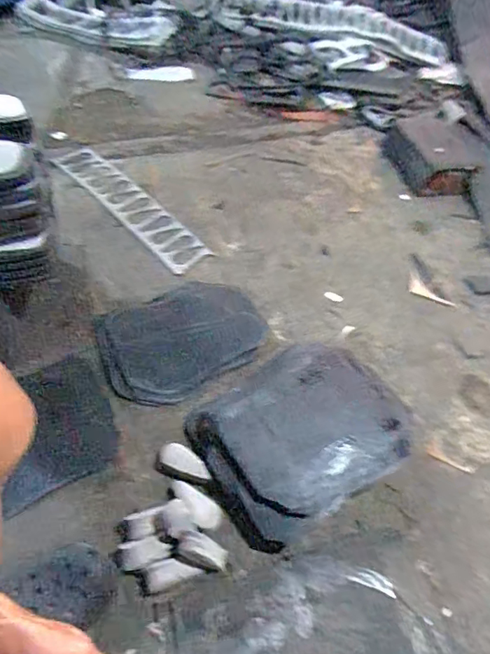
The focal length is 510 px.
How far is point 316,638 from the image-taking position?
0.59 m

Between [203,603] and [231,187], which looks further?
[231,187]

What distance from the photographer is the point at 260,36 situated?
153.0 cm

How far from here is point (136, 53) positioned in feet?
4.46

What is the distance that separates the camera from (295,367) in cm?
79.5

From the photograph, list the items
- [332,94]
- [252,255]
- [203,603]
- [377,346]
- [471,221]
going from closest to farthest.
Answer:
[203,603]
[377,346]
[252,255]
[471,221]
[332,94]

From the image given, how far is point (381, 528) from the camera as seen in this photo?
694 millimetres

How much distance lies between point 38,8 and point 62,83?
18.3 centimetres

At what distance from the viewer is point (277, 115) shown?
4.342 feet

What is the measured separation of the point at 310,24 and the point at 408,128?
49.7 cm

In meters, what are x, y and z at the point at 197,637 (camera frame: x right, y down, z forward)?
(-0.055, 0.359, 0.587)

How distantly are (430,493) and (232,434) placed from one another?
0.30m

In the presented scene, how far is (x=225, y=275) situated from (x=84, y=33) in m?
0.94

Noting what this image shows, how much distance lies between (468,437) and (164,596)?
509 millimetres

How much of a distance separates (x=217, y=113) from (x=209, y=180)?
307 millimetres

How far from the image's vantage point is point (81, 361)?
0.76 m

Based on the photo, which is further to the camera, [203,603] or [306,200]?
[306,200]

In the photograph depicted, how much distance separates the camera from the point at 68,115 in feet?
4.35

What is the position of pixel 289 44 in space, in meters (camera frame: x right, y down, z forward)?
(0.121, -0.768, 1.381)

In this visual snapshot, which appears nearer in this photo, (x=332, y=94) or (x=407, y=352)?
(x=407, y=352)

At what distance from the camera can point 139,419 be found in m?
0.75

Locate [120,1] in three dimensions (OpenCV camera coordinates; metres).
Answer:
(-0.348, -0.911, 1.422)

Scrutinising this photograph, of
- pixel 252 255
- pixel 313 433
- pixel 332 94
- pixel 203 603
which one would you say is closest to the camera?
pixel 203 603
